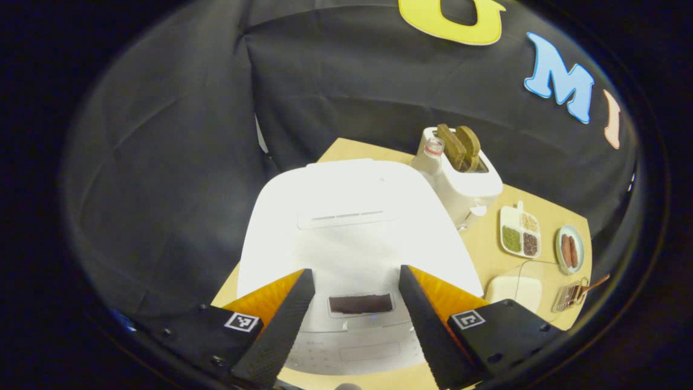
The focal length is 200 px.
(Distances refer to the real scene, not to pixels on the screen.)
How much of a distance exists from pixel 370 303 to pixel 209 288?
95.0 centimetres

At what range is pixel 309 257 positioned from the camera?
0.186m

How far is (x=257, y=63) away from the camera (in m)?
0.523

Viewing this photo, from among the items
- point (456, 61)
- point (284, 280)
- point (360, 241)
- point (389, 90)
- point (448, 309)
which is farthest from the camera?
point (389, 90)

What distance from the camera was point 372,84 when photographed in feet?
1.713

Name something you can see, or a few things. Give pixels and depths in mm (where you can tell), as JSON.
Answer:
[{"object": "bottle", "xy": [430, 154], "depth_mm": 321}, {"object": "white toaster", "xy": [465, 182], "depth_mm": 315}, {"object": "white rice cooker", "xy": [353, 224]}]

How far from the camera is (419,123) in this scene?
586mm

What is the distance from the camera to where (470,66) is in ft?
1.171

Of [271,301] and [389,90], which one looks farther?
[389,90]

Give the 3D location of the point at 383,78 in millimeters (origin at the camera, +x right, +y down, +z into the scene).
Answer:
(111, -412, 495)

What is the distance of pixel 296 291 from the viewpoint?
116 millimetres

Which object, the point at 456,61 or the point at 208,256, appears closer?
the point at 456,61

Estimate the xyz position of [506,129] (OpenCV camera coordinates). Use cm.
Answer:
(55.3, -25.5, 46.1)

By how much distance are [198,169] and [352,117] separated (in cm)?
60.0

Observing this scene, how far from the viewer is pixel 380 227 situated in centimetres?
20.9

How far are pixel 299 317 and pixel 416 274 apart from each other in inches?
3.76

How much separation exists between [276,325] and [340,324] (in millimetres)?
83

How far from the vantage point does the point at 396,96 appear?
0.534 meters
